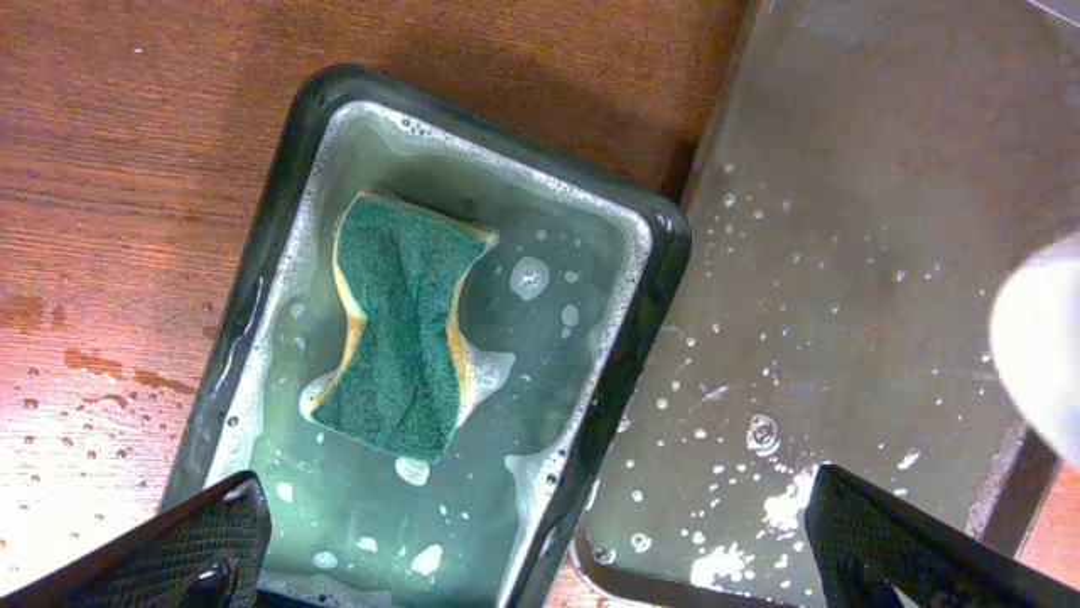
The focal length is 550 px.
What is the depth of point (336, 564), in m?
0.29
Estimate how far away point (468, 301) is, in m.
0.28
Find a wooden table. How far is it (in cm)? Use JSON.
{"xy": [102, 365], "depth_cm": 26.6}
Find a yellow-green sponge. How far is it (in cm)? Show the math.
Pixel: (402, 330)
Edge pixels: (377, 449), (419, 208)
Size in pixels = sqrt((419 - 377)**2 + (449 - 208)**2) = 245 px
Real size ~ 11.5 cm
Distance from the camera = focal length * real size / size in pixels = 550 * 11.5 / 245 = 25.8 cm
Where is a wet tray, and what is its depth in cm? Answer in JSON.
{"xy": [844, 201], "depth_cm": 31.3}
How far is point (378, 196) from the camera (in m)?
0.24
